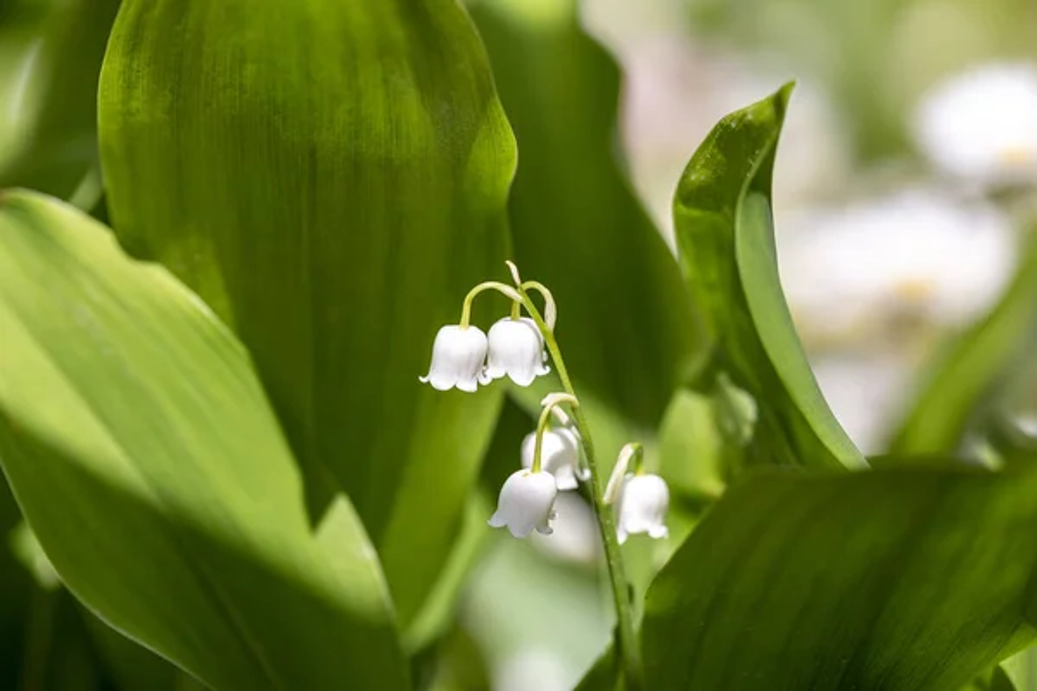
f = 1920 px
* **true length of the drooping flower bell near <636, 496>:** 1 centimetre.
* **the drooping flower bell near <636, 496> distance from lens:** 22 centimetres.
